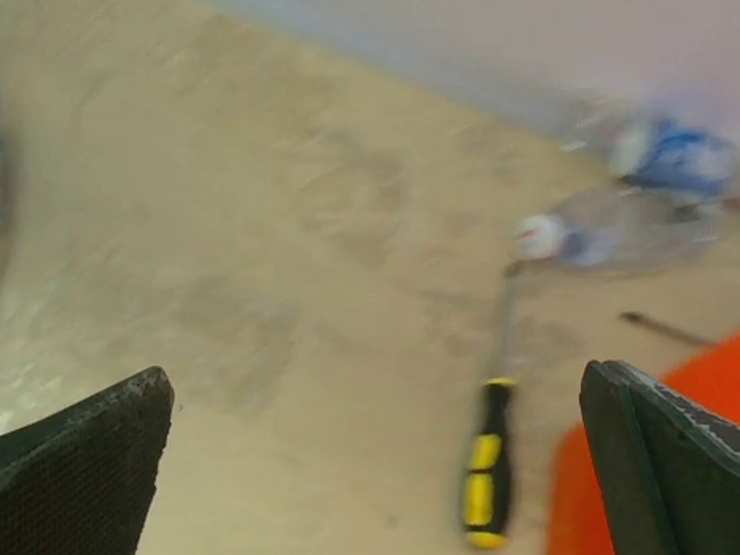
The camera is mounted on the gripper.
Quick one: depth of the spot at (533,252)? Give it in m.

0.512 m

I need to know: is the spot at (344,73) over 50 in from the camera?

no

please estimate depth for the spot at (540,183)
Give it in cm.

54.9 cm

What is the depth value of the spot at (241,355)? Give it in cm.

41.3 cm

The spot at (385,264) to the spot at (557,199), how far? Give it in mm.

171 mm

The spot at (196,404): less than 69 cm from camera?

yes

